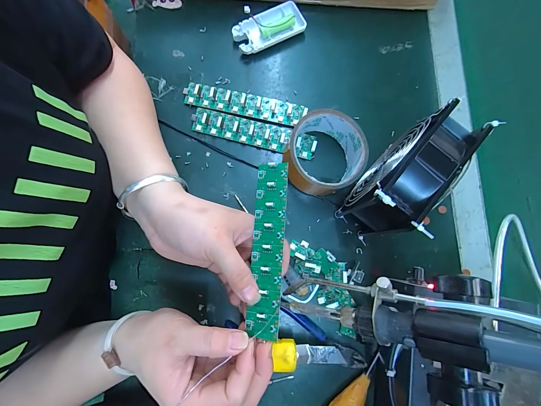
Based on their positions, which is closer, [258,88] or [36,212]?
[36,212]

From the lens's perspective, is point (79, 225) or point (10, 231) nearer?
point (10, 231)

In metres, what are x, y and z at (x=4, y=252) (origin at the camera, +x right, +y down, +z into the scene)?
(-0.190, 0.035, 0.192)

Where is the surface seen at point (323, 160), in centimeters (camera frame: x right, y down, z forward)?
(6.9, -5.5, 34.6)

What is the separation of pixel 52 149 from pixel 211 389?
8.63 inches

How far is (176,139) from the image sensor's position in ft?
1.12

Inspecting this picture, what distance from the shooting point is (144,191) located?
240 mm

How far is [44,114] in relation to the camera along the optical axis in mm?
198

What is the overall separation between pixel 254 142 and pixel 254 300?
0.19m

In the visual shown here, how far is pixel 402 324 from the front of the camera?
0.15m

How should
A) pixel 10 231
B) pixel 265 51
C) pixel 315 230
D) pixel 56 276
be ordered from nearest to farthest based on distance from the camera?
1. pixel 10 231
2. pixel 56 276
3. pixel 315 230
4. pixel 265 51

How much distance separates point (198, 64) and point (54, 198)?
0.25 meters

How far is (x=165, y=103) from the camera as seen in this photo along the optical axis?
0.35 m

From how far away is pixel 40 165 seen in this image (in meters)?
0.20

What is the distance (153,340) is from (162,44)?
362 millimetres

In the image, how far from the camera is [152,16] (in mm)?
374

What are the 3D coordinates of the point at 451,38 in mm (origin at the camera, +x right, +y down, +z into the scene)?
(250, -227, 370)

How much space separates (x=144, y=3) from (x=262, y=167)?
31.4cm

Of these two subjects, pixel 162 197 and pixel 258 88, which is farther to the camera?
pixel 258 88

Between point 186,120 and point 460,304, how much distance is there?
33.1 centimetres

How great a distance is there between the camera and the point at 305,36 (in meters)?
0.38

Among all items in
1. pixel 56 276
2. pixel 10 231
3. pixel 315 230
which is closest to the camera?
pixel 10 231

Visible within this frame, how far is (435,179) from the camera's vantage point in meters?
0.22
